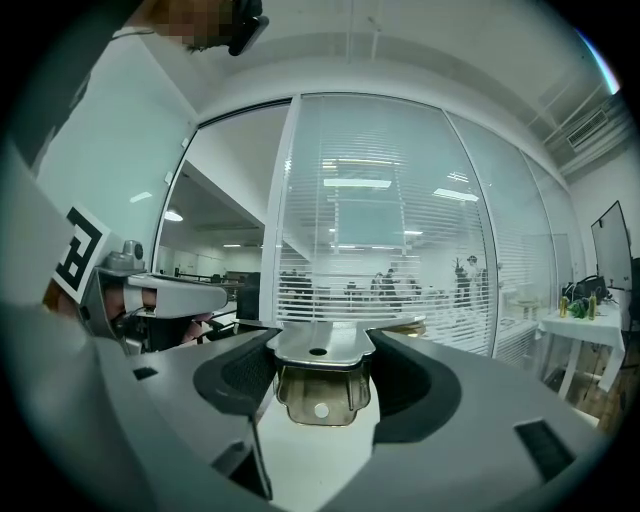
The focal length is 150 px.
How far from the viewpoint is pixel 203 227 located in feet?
16.654

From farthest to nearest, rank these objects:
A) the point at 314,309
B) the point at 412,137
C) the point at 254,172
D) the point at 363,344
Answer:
the point at 254,172
the point at 412,137
the point at 314,309
the point at 363,344

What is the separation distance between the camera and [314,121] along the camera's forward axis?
719 mm

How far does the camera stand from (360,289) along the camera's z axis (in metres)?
0.570

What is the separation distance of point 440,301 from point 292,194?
798 mm

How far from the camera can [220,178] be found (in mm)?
1541

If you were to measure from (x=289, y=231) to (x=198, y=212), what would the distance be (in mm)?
5454

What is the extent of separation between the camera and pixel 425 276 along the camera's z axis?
55.0cm

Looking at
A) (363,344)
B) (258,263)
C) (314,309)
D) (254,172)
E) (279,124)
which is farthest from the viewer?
(258,263)

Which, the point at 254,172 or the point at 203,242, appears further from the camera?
the point at 203,242

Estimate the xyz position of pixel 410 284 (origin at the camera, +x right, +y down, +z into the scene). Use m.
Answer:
(0.355, 0.109, 0.552)

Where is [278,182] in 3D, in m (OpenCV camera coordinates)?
(-0.202, -0.348, 0.648)

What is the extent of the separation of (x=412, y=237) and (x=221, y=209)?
17.299ft

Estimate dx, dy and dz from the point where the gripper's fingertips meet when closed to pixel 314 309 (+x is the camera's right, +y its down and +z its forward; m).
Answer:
(-0.022, 0.151, 0.466)

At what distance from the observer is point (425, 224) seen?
22.83 inches

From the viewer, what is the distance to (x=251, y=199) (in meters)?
2.313

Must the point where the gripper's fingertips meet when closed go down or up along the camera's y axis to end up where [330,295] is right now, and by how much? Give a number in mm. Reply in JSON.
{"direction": "down", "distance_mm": 95}

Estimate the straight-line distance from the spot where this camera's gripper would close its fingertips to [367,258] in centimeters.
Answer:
51.7

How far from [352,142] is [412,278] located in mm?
724

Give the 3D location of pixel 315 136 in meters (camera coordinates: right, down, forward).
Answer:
(-0.035, -0.659, 0.696)

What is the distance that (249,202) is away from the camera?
7.388ft

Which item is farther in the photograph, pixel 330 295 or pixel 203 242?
pixel 203 242

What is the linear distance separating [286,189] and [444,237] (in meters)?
0.750

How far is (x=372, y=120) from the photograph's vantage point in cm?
69.0

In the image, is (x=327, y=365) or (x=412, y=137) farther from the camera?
(x=412, y=137)

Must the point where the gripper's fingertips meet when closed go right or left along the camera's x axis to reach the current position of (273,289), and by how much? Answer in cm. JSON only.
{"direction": "left", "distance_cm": 18.7}

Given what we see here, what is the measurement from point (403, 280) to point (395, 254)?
0.358 ft
